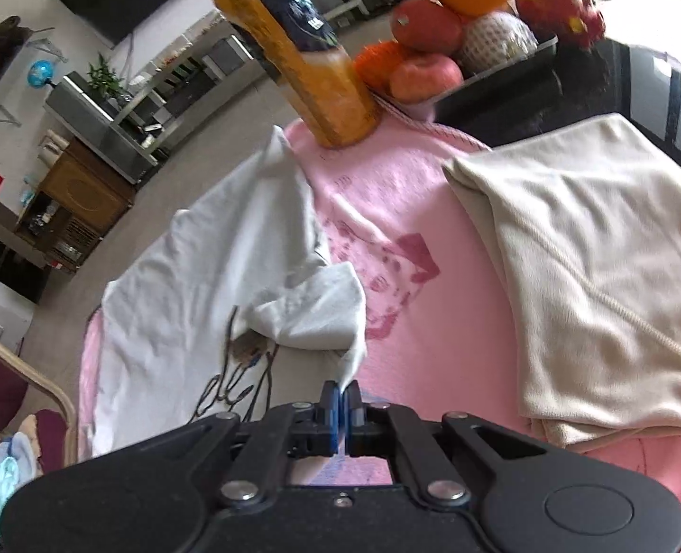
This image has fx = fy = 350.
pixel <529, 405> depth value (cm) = 16.8
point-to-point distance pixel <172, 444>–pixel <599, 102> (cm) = 44.8
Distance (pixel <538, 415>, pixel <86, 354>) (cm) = 65.6
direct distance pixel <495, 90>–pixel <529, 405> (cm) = 34.2
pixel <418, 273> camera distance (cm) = 27.3
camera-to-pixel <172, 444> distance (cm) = 7.0
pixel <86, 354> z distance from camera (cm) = 50.0
